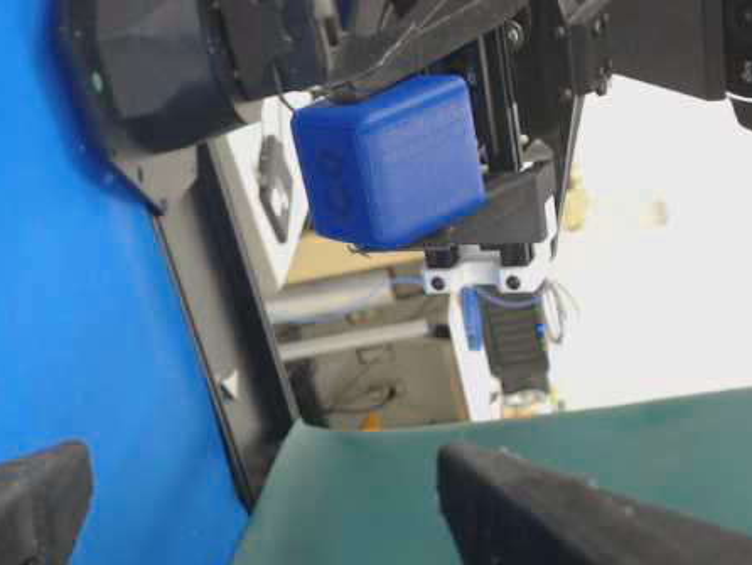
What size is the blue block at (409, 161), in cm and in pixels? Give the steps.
Actual size: about 5.1 cm
Opposite edges: (305, 186), (476, 146)
Size in pixels = sqrt((476 - 305)^2 + (186 - 146)^2) = 176 px
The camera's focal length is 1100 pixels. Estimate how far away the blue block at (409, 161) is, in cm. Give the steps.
Depth = focal length * actual size / size in pixels = 1100 * 5.1 / 176 = 31.9 cm
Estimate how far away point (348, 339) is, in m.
2.625
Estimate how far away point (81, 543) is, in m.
0.634
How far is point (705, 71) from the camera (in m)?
0.371
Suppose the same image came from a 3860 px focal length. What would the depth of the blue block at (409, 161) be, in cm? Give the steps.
Depth = focal length * actual size / size in pixels = 3860 * 5.1 / 176 = 111.9 cm
